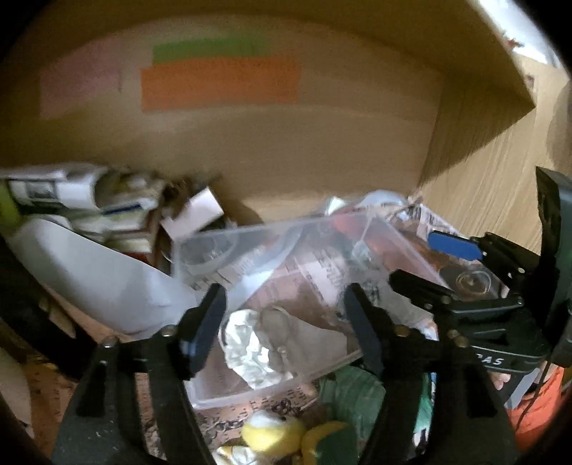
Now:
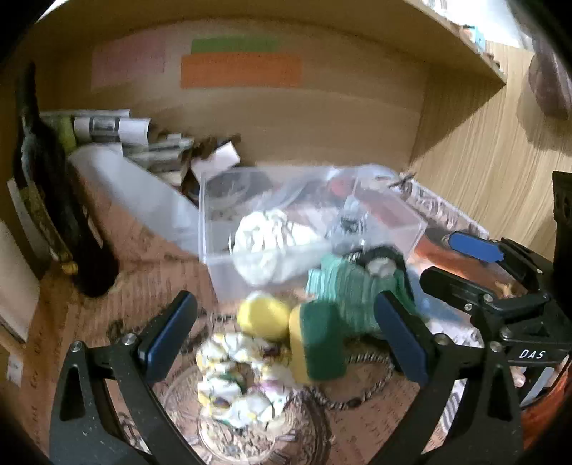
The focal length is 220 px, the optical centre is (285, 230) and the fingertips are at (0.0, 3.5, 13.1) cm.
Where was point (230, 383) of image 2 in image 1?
out of view
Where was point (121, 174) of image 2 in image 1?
[74, 255]
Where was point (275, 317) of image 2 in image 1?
[286, 442]
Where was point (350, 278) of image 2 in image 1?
[370, 395]
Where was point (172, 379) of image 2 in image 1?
out of view
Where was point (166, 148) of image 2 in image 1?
[125, 210]
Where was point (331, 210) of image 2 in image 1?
[337, 262]
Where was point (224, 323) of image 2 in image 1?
[228, 429]
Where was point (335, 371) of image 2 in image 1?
out of view
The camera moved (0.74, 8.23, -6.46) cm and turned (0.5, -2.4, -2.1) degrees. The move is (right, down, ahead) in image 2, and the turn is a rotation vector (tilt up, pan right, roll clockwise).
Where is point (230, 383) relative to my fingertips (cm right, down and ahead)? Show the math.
Same point in image 1: out of view, so can't triangulate
Estimated depth ≈ 12.9 cm
Right of the camera ≈ -4.1 cm
Down from the camera ≈ 11.3 cm
From the fingertips = (right, down, depth) - fingertips = (-4.1, 11.3, 12.9) - (0.0, 3.5, 13.1) = (-4.1, 7.8, -0.2) cm
If I closed now, would that point be between the fingertips? no
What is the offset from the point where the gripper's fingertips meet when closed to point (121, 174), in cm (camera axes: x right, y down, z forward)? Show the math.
Same point in image 1: (74, 255)
Lens distortion: too large to triangulate
Estimated depth ≈ 19.9 cm
Right of the camera ≈ -19.4 cm
Down from the camera ≈ -6.7 cm
From the fingertips = (right, down, depth) - fingertips = (-19.4, -6.7, 19.9) - (0.0, 3.5, 13.1) = (-19.4, -10.2, 6.8) cm
If I closed now, would that point be between the fingertips? no
